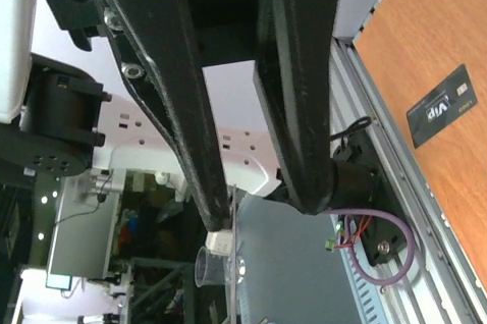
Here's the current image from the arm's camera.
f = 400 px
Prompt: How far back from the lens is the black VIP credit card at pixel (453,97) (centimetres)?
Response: Approximately 41.6 centimeters.

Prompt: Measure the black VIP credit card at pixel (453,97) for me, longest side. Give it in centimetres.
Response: Approximately 8.2 centimeters.

